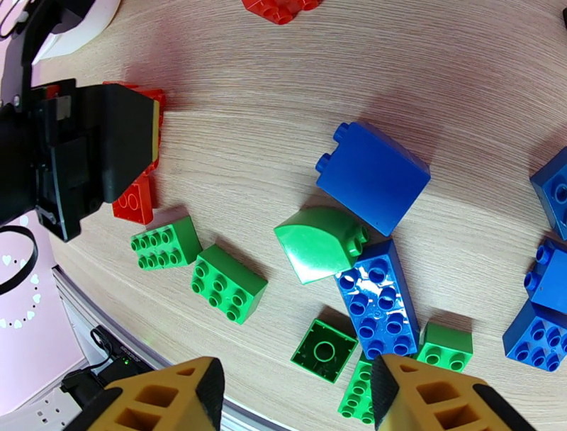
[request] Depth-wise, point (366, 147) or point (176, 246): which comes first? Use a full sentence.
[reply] Of point (366, 147) and point (176, 246), nearest the camera position is point (366, 147).
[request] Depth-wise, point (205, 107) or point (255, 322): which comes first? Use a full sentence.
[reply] Of point (205, 107) and point (255, 322), nearest the camera position is point (205, 107).
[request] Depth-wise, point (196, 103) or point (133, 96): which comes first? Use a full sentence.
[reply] Of point (196, 103) and point (133, 96), nearest the camera position is point (133, 96).
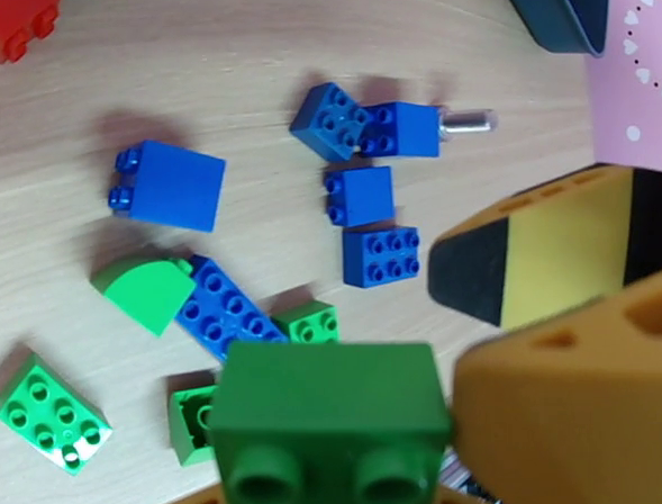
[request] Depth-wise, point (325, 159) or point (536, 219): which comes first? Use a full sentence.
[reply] Of point (325, 159) and point (536, 219), nearest the camera position is point (536, 219).
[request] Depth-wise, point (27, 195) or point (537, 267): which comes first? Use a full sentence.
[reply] Of point (27, 195) and point (537, 267), nearest the camera position is point (537, 267).
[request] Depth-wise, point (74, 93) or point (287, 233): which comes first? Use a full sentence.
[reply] Of point (74, 93) and point (287, 233), nearest the camera position is point (74, 93).
